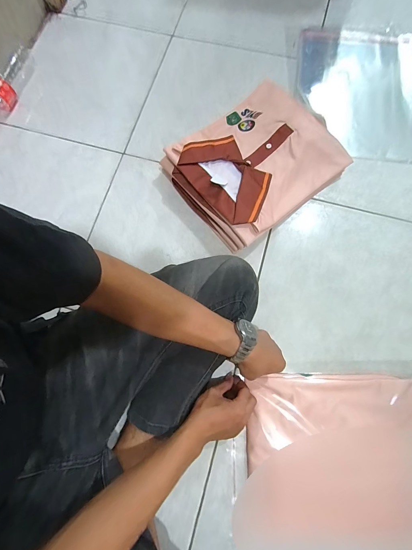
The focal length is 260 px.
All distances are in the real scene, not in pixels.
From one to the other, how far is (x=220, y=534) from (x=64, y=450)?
1.074 feet

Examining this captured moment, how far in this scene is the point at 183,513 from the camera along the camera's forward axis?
18.17 inches

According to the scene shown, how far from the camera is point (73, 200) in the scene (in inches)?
24.48

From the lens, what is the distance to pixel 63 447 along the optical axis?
0.356m

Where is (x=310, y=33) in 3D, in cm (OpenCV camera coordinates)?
(29.6, -68.3, 74.7)

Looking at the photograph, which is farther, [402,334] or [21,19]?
[21,19]

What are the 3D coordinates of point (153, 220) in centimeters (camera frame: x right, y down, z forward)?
(-12.4, -12.7, 59.9)

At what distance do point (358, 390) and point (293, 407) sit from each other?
0.433 feet

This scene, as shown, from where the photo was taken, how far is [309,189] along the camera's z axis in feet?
1.873

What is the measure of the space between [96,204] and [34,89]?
42.2cm

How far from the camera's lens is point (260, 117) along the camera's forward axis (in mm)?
588

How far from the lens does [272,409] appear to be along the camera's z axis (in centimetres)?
47.8

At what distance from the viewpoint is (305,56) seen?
72.9cm

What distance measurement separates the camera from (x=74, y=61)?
0.723 m

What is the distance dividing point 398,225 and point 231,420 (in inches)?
21.61

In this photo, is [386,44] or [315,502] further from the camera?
[386,44]

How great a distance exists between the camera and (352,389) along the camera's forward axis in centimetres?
49.8

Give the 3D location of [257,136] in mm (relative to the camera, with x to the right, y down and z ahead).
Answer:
(112, -304, 575)

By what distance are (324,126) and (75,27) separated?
2.647ft

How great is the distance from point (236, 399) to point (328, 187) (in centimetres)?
50.7

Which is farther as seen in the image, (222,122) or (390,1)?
(390,1)

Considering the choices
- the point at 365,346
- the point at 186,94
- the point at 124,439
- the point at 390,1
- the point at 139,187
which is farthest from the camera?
the point at 390,1

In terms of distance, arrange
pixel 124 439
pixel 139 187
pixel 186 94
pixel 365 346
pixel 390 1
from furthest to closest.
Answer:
pixel 390 1
pixel 186 94
pixel 139 187
pixel 365 346
pixel 124 439
